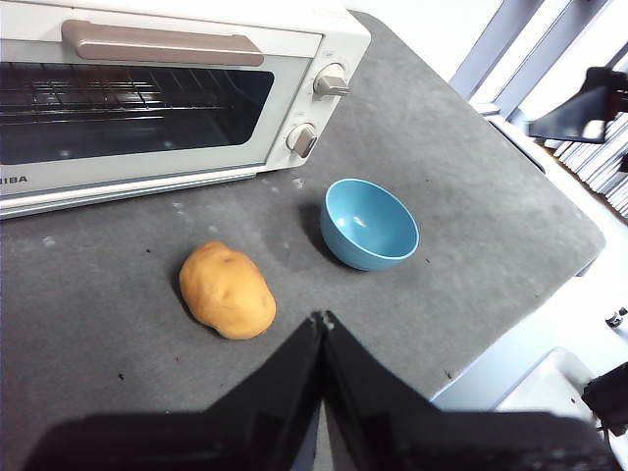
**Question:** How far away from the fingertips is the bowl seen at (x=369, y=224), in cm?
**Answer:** From the fingertips, the distance to the bowl seen at (x=369, y=224) comes to 43.9 centimetres.

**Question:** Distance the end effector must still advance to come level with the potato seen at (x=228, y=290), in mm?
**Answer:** The gripper's remaining advance to be level with the potato seen at (x=228, y=290) is 215 millimetres.

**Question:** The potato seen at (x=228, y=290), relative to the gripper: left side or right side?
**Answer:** Relative to the gripper, the potato seen at (x=228, y=290) is on the left.

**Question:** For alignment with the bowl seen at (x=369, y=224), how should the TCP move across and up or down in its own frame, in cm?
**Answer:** The in-plane displacement from the gripper axis to the bowl seen at (x=369, y=224) amounts to 5.9 centimetres to the right and 10.9 centimetres down.

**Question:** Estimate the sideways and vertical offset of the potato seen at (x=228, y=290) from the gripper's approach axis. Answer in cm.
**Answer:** To center the potato seen at (x=228, y=290) on the tool axis, the gripper moves 7.6 centimetres to the left and 9.6 centimetres down.

